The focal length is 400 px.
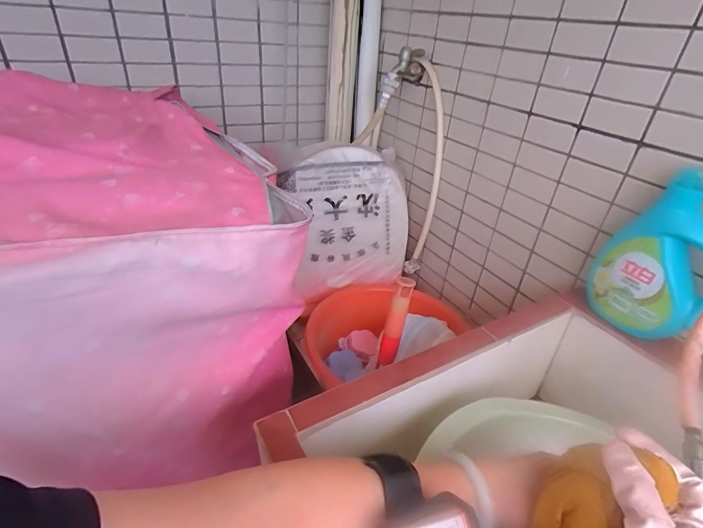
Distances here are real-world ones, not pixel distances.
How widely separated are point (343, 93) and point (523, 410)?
2.885ft

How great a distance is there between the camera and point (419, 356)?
1.649ft

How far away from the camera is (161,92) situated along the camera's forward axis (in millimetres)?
761

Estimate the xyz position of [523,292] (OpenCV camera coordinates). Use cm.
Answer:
(35.6, 5.8, 81.9)

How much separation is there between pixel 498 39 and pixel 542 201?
12.20 inches

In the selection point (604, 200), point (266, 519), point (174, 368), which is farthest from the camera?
point (604, 200)

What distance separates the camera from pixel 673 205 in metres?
0.513

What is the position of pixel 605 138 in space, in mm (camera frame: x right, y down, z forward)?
(397, -196, 621)

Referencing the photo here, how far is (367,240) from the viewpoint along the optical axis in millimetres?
1009

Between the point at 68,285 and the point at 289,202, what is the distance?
299 millimetres

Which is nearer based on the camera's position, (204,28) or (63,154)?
(63,154)

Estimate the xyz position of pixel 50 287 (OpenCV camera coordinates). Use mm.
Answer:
(-296, 24, 391)

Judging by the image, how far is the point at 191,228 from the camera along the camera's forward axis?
18.27 inches

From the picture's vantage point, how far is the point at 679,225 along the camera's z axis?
512 mm

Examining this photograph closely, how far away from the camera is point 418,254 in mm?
1052

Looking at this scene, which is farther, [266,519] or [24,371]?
[24,371]

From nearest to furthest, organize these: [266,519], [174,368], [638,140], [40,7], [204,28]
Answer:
[266,519]
[174,368]
[638,140]
[40,7]
[204,28]

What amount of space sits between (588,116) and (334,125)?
2.156 feet

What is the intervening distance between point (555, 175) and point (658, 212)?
7.90 inches

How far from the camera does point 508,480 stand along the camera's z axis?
37.3 cm

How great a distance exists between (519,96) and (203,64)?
0.688 m

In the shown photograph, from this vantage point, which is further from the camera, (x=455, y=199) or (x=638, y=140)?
(x=455, y=199)

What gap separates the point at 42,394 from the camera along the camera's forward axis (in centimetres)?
42.7
